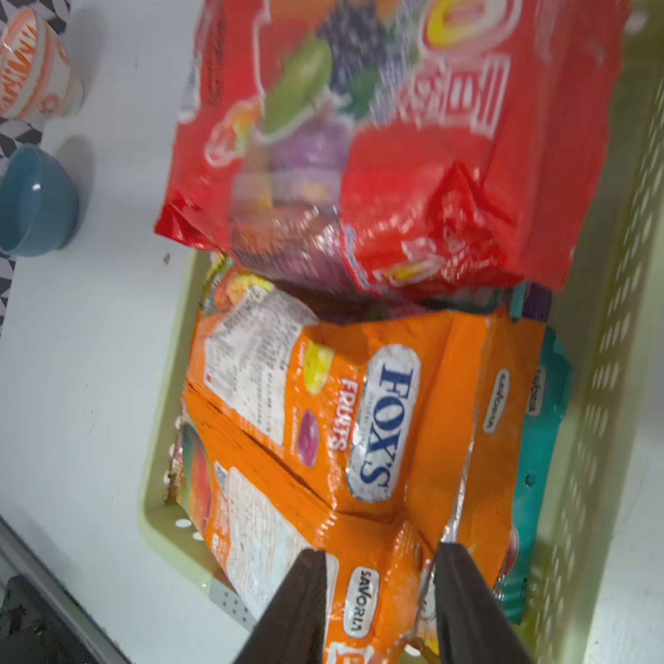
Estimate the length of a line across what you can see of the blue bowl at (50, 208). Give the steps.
True size ≈ 10.5 cm
Opposite edges: (27, 255), (46, 152)
Size in pixels = sqrt((46 - 27)^2 + (255 - 152)^2) = 105 px
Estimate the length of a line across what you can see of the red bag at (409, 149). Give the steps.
True size ≈ 16.3 cm
Opposite edges: (175, 149), (604, 149)
Size in pixels = 604 - 175 = 429 px
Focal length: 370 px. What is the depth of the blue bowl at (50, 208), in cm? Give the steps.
Depth = focal length * true size / size in pixels = 370 * 10.5 / 105 = 37.0 cm
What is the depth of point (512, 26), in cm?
9.4
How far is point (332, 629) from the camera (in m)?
0.109
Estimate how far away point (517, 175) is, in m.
0.091
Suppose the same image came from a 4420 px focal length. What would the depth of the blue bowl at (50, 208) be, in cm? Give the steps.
Depth = focal length * true size / size in pixels = 4420 * 10.5 / 105 = 442.0 cm
